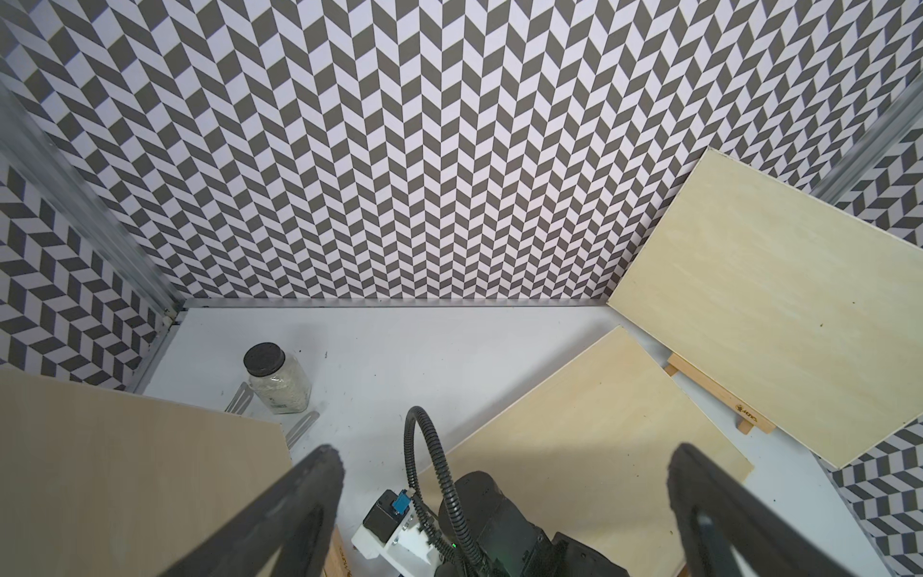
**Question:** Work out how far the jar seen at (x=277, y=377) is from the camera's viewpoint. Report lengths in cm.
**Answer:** 44.1

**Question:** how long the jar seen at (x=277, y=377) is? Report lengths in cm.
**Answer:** 12.3

